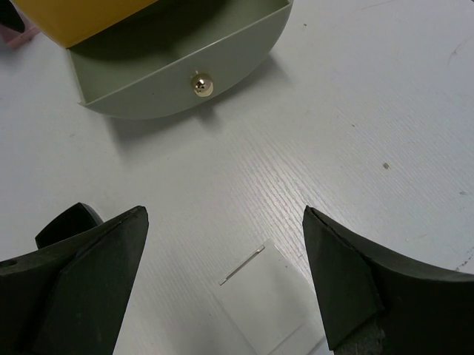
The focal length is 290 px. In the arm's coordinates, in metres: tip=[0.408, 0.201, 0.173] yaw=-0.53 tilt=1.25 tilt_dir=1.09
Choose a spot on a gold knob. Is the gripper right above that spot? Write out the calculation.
Gold knob: pixel (200, 86)
Going straight down, the gripper lands at: (250, 251)
Gap right in the picture ≈ -0.044 m
Gap up in the picture ≈ 0.154 m
Picture right, in the arm's axes = (cos(yaw), sin(yaw)) = (cos(-0.53), sin(-0.53)) = (0.863, -0.506)
Picture up, in the arm's axes = (-sin(yaw), cos(yaw)) = (0.506, 0.863)
Move = gap right × picture right + gap up × picture up = -0.044 × (0.863, -0.506) + 0.154 × (0.506, 0.863) = (0.040, 0.155) m
Goal = tip + move = (0.408, 0.201) + (0.040, 0.155) = (0.448, 0.356) m
Distance to move = √(0.040² + 0.155²) = 0.160 m
Lined up (within 0.02 m)? 0.160 ≥ 0.02, so no
